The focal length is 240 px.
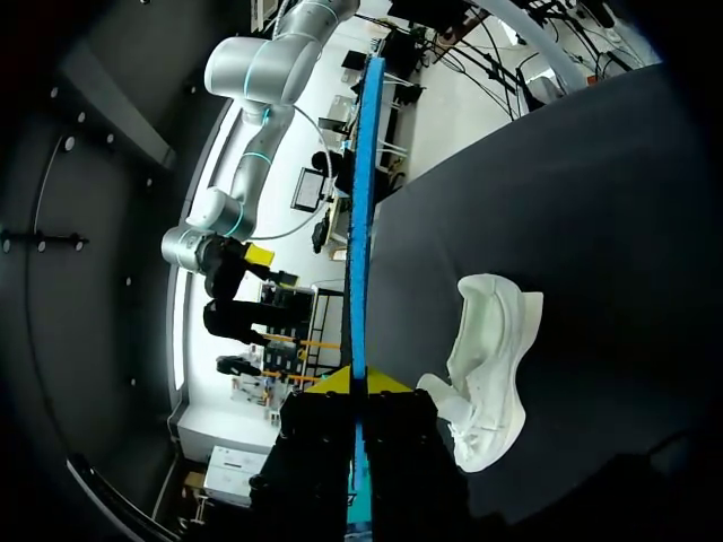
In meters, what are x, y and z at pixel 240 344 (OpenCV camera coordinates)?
(-1.690, 0.965, 2.980)

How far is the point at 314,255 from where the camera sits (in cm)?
320.0

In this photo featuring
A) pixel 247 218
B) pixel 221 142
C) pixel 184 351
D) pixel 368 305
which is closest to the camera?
pixel 247 218

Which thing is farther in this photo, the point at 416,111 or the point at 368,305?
the point at 416,111

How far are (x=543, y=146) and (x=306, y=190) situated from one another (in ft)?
10.178

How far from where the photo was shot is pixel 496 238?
0.360m

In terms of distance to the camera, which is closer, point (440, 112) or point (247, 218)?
point (247, 218)

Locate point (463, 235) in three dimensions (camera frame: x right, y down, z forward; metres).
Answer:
(0.212, -0.084, 0.450)

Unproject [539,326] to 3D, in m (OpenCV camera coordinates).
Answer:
(0.242, 0.067, 0.250)

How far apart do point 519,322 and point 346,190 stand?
2181 millimetres

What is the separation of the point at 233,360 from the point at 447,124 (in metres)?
3.389

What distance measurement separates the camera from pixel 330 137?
3.076 m

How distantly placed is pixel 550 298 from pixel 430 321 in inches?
11.43

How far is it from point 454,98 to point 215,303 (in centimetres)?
316.6

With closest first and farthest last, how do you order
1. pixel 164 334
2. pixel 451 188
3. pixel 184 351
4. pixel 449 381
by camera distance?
pixel 449 381 < pixel 451 188 < pixel 164 334 < pixel 184 351

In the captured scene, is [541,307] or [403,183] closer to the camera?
[541,307]

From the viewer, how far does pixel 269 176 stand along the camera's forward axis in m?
2.995

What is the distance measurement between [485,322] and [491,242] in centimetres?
17.8

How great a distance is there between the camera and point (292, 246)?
122.66 inches

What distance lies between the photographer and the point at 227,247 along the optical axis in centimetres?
33.5

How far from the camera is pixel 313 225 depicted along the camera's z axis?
317.5 centimetres

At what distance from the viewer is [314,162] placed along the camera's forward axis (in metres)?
2.054

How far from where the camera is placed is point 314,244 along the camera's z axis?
285.8 cm
